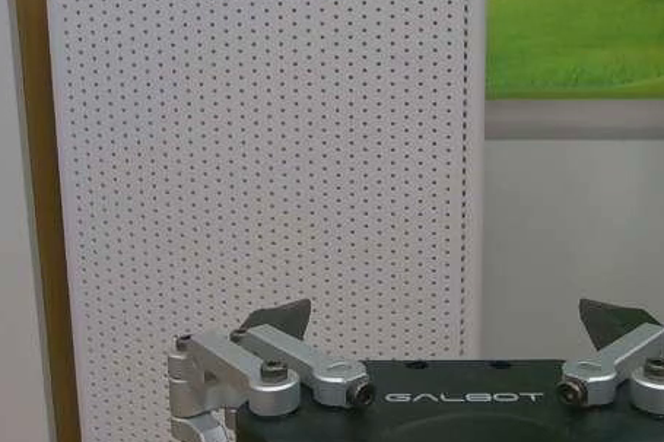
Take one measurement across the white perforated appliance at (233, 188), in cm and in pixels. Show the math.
Actual span: about 54.3 cm
Edge pixels: (63, 193), (479, 183)
Span in pixels = sqrt((479 - 63)^2 + (193 - 183)^2) = 416 px
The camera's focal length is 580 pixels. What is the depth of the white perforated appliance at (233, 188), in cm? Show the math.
Depth = focal length * actual span / span in pixels = 580 * 54.3 / 416 = 75.7 cm
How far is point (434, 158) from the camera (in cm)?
71.1
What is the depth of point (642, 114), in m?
1.198
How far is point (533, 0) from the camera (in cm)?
118.0
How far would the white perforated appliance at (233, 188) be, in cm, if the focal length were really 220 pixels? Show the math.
Depth = focal length * actual span / span in pixels = 220 * 54.3 / 416 = 28.7 cm
